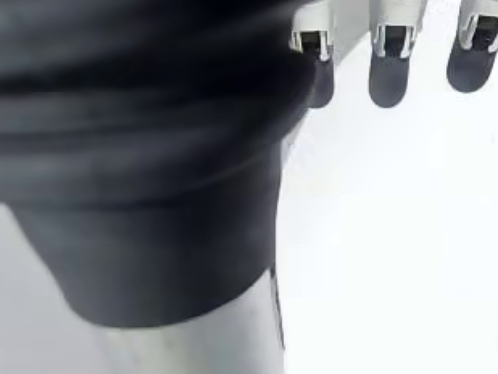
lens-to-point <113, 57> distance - 5cm
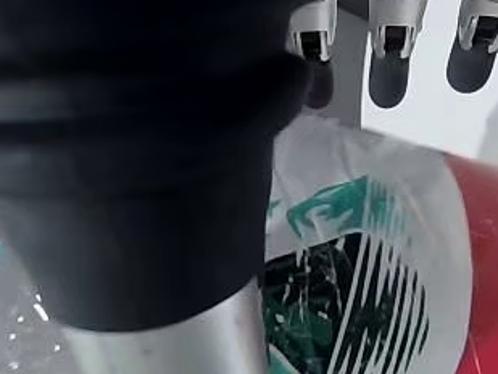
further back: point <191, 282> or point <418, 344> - point <418, 344>
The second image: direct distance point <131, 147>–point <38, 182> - 1cm
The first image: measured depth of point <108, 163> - 5cm
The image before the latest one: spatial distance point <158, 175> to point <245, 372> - 3cm
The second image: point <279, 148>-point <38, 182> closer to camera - point <38, 182>
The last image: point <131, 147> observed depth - 5cm
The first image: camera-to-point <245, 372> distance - 6cm
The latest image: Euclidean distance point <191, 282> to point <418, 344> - 5cm
